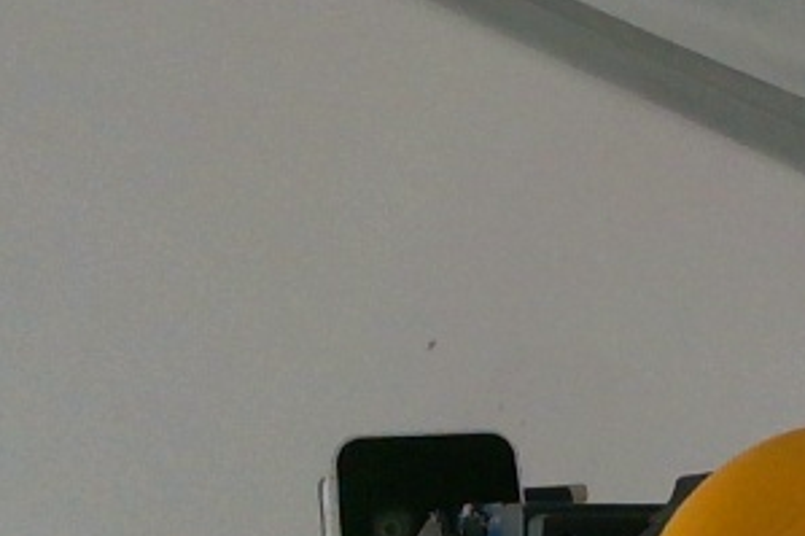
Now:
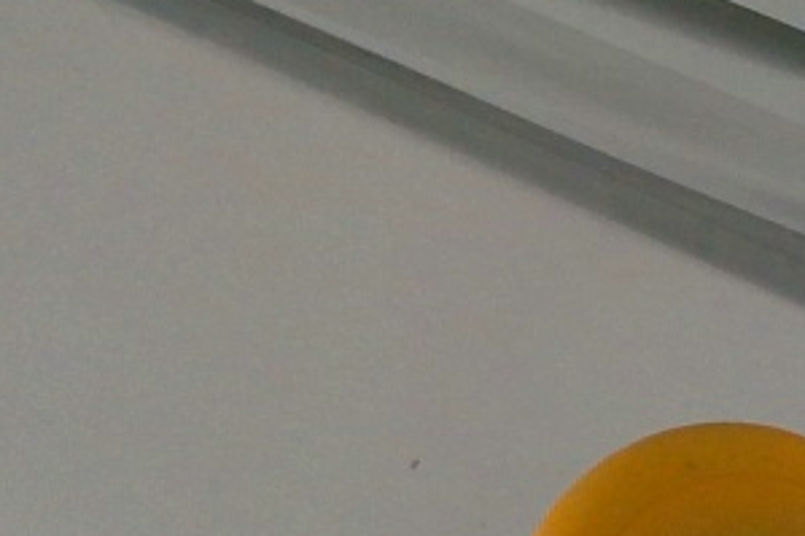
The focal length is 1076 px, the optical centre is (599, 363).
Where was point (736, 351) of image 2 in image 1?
[761, 233]
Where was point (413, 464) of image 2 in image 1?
[428, 347]
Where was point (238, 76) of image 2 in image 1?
out of view
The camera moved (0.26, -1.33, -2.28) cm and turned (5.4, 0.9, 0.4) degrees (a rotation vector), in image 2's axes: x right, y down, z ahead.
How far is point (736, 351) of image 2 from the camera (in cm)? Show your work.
Match in image 1: (761, 233)
Lens distortion: small
Without the rotation = (761, 233) rotated by (-5.4, -0.9, -0.4) degrees = (742, 334)
Parallax in y = 334 - 351 = -17 px
Pixels from centre = 334 - 363 = -29 px
Depth = (focal length * move down - pixels from centre * move ahead) / parallax = (1076 * (-1.33) - (-29) * (-2.28)) / (-17) = (-1431.08 - 66.12) / (-17) = -1497.2 / (-17) = 88.1 cm
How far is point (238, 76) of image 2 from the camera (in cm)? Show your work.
Match in image 1: out of view, so can't triangulate
Depth by eye ~ 85.2 cm
